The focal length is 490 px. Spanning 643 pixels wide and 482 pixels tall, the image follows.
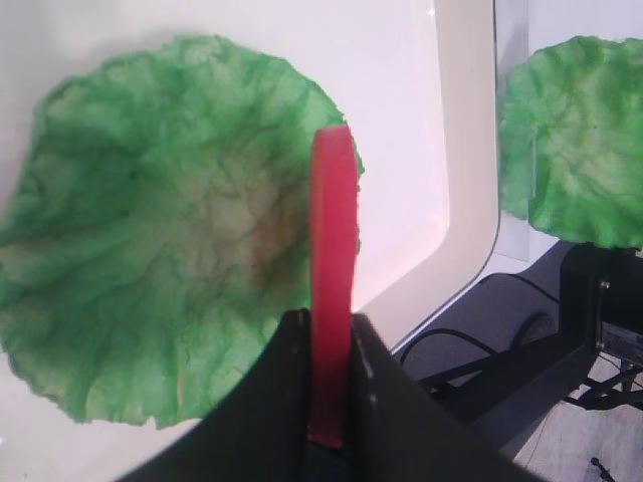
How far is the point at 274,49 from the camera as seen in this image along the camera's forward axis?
0.578 feet

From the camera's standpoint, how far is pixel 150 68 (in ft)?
0.42

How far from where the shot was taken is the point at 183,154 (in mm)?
141

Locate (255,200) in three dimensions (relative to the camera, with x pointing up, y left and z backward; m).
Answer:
(0.006, 0.022, -0.161)

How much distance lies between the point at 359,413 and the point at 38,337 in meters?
0.09

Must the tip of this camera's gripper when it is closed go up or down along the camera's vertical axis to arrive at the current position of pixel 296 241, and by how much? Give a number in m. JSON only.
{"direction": "up", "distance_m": 0.020}

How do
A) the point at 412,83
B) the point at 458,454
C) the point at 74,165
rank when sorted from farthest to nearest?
the point at 412,83 → the point at 74,165 → the point at 458,454

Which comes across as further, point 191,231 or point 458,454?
point 191,231

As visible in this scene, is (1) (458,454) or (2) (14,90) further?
(2) (14,90)

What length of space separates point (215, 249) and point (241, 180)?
2.3 cm

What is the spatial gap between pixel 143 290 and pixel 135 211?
24 millimetres

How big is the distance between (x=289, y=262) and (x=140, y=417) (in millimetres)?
67

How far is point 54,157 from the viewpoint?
0.12m

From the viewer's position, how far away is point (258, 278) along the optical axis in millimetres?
169

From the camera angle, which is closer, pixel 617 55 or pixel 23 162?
pixel 23 162

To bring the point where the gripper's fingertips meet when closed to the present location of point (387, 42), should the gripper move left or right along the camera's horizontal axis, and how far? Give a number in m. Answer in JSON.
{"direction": "right", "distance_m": 0.027}

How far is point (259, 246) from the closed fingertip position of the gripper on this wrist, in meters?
0.05

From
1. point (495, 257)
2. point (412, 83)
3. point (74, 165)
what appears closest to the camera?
point (74, 165)

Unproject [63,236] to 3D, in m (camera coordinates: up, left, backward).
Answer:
(-0.004, 0.065, -0.124)

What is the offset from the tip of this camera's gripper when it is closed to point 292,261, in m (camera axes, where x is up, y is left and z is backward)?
(0.012, 0.012, -0.056)

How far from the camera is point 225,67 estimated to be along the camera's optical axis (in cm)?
14.2

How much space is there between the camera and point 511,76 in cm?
26.9

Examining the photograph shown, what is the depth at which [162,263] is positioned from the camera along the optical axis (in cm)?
14.5

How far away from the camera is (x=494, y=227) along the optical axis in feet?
0.87

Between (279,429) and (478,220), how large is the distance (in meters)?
0.22

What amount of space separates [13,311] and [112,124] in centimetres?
5.2

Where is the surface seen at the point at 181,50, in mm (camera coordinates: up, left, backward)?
(45, 38, -133)
